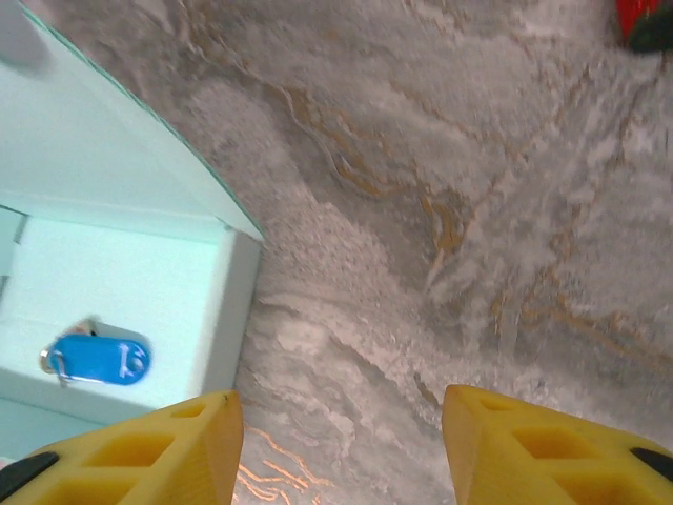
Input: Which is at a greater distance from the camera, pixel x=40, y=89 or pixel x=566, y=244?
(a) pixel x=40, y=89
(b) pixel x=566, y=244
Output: b
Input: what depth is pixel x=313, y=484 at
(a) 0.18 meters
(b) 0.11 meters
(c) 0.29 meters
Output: a
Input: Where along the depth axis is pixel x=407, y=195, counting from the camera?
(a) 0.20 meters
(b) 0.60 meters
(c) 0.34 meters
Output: a
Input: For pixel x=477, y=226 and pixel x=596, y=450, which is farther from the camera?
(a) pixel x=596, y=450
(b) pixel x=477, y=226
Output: b
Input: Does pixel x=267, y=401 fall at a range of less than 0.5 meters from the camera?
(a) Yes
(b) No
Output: a
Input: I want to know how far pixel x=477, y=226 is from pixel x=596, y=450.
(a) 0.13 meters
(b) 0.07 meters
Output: a
